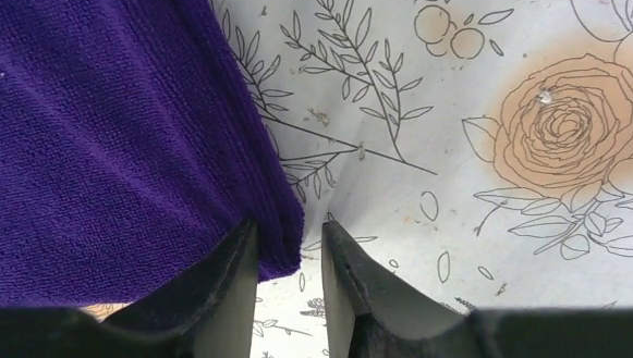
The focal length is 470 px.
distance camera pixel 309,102 134 mm
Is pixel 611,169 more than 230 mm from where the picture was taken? no
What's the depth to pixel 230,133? 134 mm
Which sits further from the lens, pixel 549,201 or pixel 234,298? pixel 549,201
